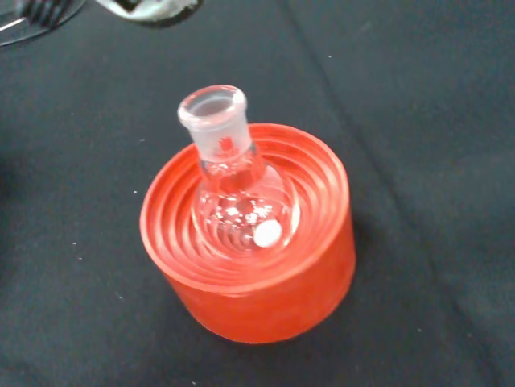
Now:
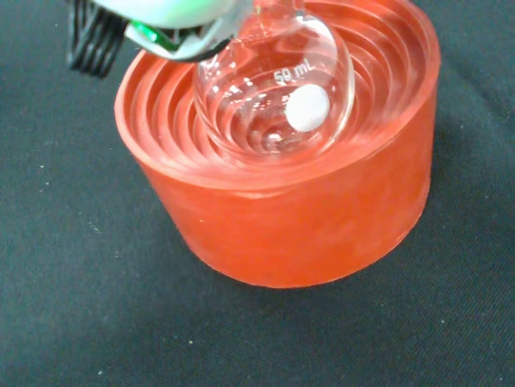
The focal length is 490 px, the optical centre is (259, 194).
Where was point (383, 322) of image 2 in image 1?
[319, 367]
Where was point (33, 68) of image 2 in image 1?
[57, 154]
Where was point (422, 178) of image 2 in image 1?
[344, 270]
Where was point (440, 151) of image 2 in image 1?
[363, 241]
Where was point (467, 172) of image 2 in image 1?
[379, 258]
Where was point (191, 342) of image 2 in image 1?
[194, 382]
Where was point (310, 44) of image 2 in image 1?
[269, 189]
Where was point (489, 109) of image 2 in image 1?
[398, 208]
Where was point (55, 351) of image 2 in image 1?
out of view
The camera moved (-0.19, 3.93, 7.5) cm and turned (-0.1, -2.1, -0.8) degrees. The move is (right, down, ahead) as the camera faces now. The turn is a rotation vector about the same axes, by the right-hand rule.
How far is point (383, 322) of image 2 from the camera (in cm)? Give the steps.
In image 1: (319, 367)
Lens distortion: small
With the camera's turn undone = (319, 367) rotated by (0.1, 2.1, 0.8) degrees = (335, 368)
Parallax in x = 335 − 383 = -48 px
Pixels from centre = 335 − 259 = 76 px
Depth = (focal length × move right − pixels from centre × move ahead) ÷ parallax = (490 × (-0.19) − 76 × 7.5) ÷ (-48) = (-93.1 − 570) ÷ (-48) = -663.1 ÷ (-48) = 13.8 cm
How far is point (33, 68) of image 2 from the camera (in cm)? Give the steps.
In image 1: (57, 154)
Lens distortion: small
With the camera's turn undone = (57, 154) rotated by (0.1, 2.1, 0.8) degrees = (78, 151)
Parallax in y = 151 − 68 = 83 px
Pixels from centre = 151 − 194 = -43 px
Depth = (focal length × move down − pixels from centre × move ahead) ÷ parallax = (490 × 3.93 − (-43) × 7.5) ÷ 83 = (1925.7 − (-322.5)) ÷ 83 = 2248.2 ÷ 83 = 27.1 cm
